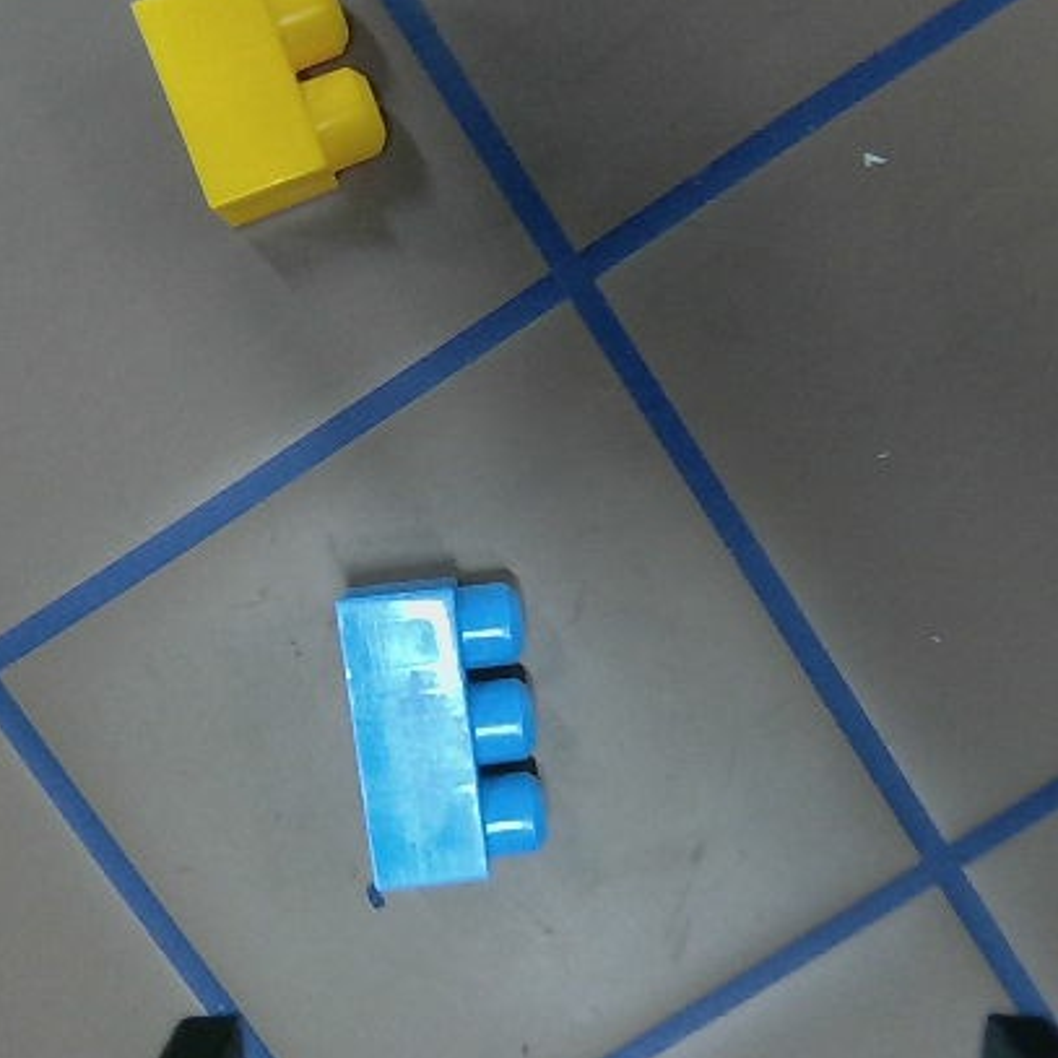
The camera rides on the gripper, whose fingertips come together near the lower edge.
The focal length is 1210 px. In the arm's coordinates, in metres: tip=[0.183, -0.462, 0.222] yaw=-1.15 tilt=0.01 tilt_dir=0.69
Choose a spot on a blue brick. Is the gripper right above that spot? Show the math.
Blue brick: at (440, 773)
Spot straight below the gripper: (571, 699)
Offset right in the picture ≈ -0.043 m
Offset up in the picture ≈ -0.017 m
Picture right, in the arm's axes = (cos(yaw), sin(yaw)) = (cos(-1.15), sin(-1.15)) = (0.408, -0.913)
Picture up, in the arm's axes = (-sin(yaw), cos(yaw)) = (0.913, 0.408)
Move = offset right × picture right + offset up × picture up = -0.043 × (0.408, -0.913) + (-0.017) × (0.913, 0.408) = (-0.033, 0.032) m
Goal = tip + move = (0.183, -0.462) + (-0.033, 0.032) = (0.150, -0.430) m
Length of the move = √((-0.033)² + 0.032²) = 0.046 m
Lined up (within 0.02 m)? 0.046 ≥ 0.02, so no
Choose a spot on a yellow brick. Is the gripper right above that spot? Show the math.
Yellow brick: at (250, 94)
Spot straight below the gripper: (571, 699)
Offset right in the picture ≈ -0.091 m
Offset up in the picture ≈ 0.189 m
Picture right, in the arm's axes = (cos(yaw), sin(yaw)) = (cos(-1.15), sin(-1.15)) = (0.408, -0.913)
Picture up, in the arm's axes = (-sin(yaw), cos(yaw)) = (0.913, 0.408)
Move = offset right × picture right + offset up × picture up = -0.091 × (0.408, -0.913) + 0.189 × (0.913, 0.408) = (0.135, 0.160) m
Goal = tip + move = (0.183, -0.462) + (0.135, 0.160) = (0.318, -0.302) m
Length of the move = √(0.135² + 0.160²) = 0.209 m
Lined up (within 0.02 m)? 0.209 ≥ 0.02, so no
